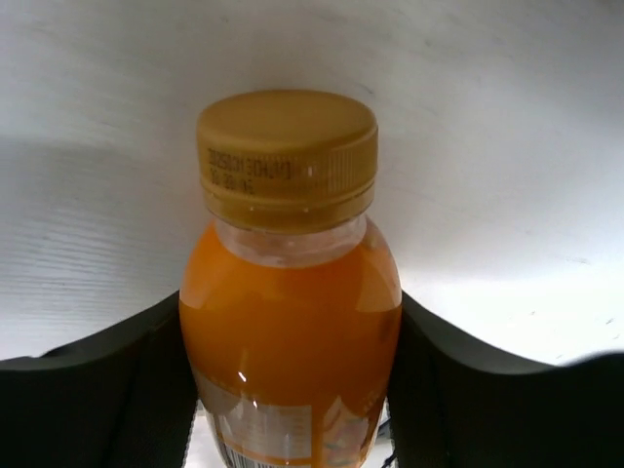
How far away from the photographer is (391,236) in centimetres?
15.3

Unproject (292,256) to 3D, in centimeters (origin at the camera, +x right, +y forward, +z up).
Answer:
(-0.5, 9.1, -0.4)

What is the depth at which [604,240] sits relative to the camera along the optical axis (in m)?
0.196

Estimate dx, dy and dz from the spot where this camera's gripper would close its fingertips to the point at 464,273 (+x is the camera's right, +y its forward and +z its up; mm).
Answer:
(82, 39, 0)

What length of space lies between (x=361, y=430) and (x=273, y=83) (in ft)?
0.330

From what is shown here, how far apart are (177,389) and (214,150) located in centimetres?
6.8

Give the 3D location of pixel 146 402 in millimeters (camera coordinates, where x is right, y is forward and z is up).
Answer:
(-38, 87, -37)

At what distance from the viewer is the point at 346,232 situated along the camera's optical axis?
9.6 centimetres

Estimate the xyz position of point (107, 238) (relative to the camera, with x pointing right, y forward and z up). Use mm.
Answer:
(-65, 120, 0)

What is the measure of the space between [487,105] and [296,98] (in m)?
0.061

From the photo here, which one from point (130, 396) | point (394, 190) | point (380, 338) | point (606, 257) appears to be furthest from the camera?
point (606, 257)

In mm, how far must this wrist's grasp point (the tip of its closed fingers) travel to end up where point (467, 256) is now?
84

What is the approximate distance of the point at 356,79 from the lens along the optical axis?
9.9cm

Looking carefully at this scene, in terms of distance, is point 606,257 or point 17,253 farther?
point 606,257

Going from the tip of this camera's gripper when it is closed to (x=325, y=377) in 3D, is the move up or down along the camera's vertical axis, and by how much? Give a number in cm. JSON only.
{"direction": "down", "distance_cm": 1.7}

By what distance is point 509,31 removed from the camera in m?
0.099

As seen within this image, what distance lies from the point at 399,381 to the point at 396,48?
0.293 ft

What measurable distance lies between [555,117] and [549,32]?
33mm

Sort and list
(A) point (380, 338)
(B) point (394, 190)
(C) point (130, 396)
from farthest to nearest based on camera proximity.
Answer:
(B) point (394, 190)
(A) point (380, 338)
(C) point (130, 396)

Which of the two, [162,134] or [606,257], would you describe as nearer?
[162,134]

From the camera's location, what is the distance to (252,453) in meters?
0.111

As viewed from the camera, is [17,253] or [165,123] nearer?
[165,123]

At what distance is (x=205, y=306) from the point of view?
0.094 m

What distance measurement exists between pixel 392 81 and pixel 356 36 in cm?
1.7

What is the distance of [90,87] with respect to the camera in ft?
0.282

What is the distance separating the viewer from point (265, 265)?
0.300 ft

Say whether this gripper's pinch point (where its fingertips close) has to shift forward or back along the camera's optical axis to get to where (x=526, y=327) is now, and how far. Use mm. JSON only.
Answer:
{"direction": "forward", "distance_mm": 117}
